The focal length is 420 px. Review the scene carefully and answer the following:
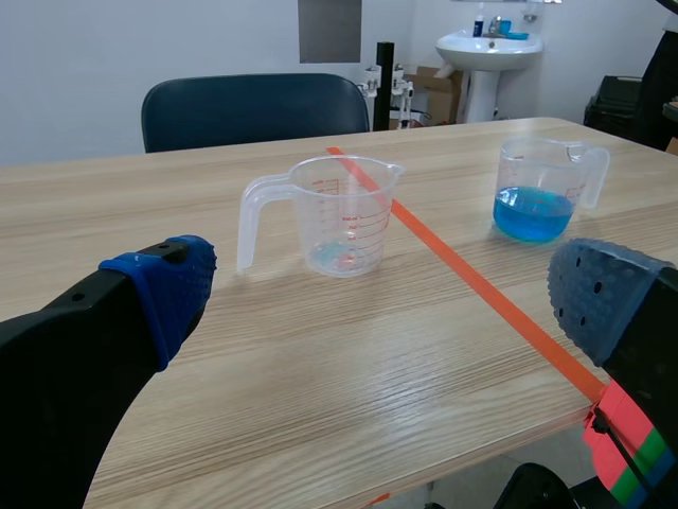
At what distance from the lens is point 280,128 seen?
78.0 centimetres

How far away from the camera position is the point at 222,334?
30.9cm

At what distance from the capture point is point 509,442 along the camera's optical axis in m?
0.240

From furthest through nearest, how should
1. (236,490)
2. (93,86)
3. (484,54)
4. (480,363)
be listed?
(484,54) → (93,86) → (480,363) → (236,490)

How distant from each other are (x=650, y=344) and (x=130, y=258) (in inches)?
4.13

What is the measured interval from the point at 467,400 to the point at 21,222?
19.10 inches

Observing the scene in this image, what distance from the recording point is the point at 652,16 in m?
2.180

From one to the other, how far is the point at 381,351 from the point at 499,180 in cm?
24.2

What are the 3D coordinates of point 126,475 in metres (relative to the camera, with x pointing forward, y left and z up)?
(0.217, 0.114, -0.113)

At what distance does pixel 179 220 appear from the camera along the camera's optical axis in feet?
1.515

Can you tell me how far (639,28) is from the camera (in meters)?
2.216

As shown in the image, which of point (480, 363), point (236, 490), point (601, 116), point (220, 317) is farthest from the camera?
point (601, 116)

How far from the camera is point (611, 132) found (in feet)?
7.020

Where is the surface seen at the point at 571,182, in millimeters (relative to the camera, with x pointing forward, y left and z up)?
(392, -217, 75)

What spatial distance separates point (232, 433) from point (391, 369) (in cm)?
10.9

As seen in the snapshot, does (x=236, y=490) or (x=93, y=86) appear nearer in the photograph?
(x=236, y=490)

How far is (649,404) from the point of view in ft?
0.270

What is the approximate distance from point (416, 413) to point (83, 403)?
21.7cm

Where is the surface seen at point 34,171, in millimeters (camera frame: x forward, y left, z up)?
(574, 429, 126)

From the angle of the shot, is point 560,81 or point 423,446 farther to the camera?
point 560,81

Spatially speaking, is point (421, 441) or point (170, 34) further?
point (170, 34)

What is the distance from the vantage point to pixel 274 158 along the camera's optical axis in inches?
24.91

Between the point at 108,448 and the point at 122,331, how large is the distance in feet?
0.639
